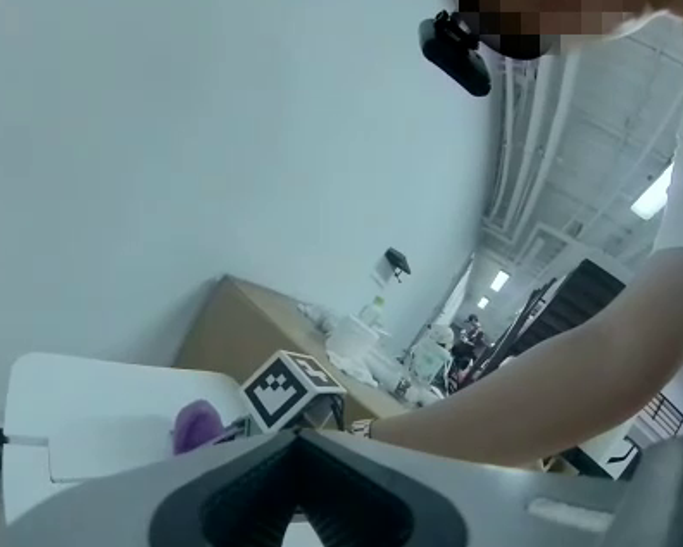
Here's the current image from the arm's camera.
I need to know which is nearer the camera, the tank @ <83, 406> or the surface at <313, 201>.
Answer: The tank @ <83, 406>
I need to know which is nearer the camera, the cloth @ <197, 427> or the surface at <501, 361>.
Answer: The cloth @ <197, 427>
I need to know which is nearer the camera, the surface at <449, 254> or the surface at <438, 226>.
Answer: The surface at <438, 226>
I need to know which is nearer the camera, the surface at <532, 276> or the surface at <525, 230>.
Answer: The surface at <525, 230>
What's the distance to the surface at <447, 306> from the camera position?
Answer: About 424 centimeters
